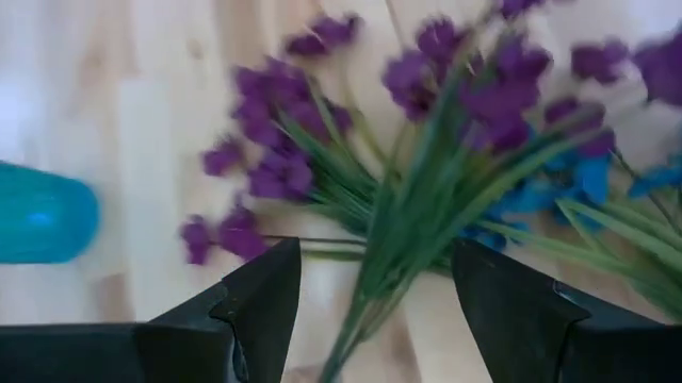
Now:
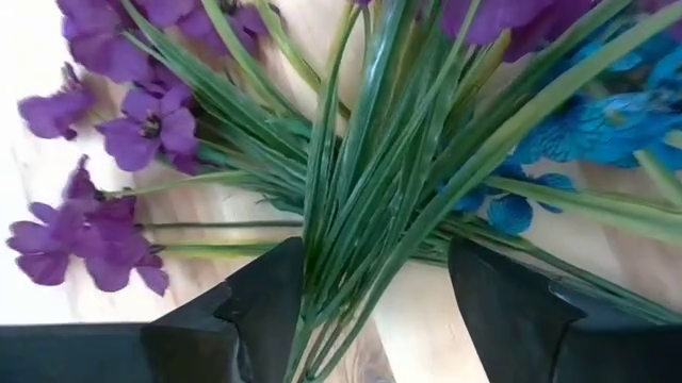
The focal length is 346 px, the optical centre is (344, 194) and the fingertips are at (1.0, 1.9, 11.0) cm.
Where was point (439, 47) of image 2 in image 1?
[453, 148]
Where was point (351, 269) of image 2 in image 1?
[394, 267]
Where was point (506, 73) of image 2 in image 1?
[492, 164]
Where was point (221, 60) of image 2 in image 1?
[325, 139]
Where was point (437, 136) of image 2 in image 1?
[450, 194]
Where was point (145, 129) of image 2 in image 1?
[276, 176]
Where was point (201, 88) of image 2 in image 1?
[314, 155]
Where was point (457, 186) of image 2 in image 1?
[459, 222]
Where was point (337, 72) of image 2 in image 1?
[396, 156]
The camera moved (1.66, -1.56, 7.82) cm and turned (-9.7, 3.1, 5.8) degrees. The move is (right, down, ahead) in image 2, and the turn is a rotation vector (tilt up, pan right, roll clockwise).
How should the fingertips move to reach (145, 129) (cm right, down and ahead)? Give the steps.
Match in image 1: (276, 176)
Lens distortion: small
Corrected for the turn = (276, 176) rotated by (9.7, -3.1, -5.8) degrees = (250, 124)
Parallax in x = 250 − 145 = 105 px
Pixels from centre = 250 − 344 = -94 px
Depth = (focal length × move right − pixels from centre × move ahead) ÷ parallax = (346 × 1.66 − (-94) × 7.82) ÷ 105 = (574.36 − (-735.08)) ÷ 105 = 1309.44 ÷ 105 = 12.5 cm
Right of the camera = (x − centre x) × depth ÷ focal length = (145 − 344) × 12.5 ÷ 346 = -7.2 cm
Down from the camera = (y − centre y) × depth ÷ focal length = (129 − 194) × 12.5 ÷ 346 = -2.3 cm
Offset = (right, down, depth) − fingertips = (-7.2, -2.3, 12.5) − (1.0, 1.9, 11.0) = (-8.2, -4.2, 1.5) cm
Between the fingers? no
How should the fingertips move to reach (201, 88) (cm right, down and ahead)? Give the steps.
Match in image 1: (314, 155)
Lens distortion: small
Corrected for the turn = (314, 155) rotated by (9.7, -3.1, -5.8) degrees = (287, 98)
Parallax in x = 287 − 201 = 86 px
Pixels from centre = 287 − 344 = -57 px
Depth = (focal length × move right − pixels from centre × move ahead) ÷ parallax = (346 × 1.66 − (-57) × 7.82) ÷ 86 = (574.36 − (-445.74)) ÷ 86 = 1020.1 ÷ 86 = 11.9 cm
Right of the camera = (x − centre x) × depth ÷ focal length = (201 − 344) × 11.9 ÷ 346 = -4.9 cm
Down from the camera = (y − centre y) × depth ÷ focal length = (88 − 194) × 11.9 ÷ 346 = -3.6 cm
Offset = (right, down, depth) − fingertips = (-4.9, -3.6, 11.9) − (1.0, 1.9, 11.0) = (-5.9, -5.5, 0.9) cm
Between the fingers? no
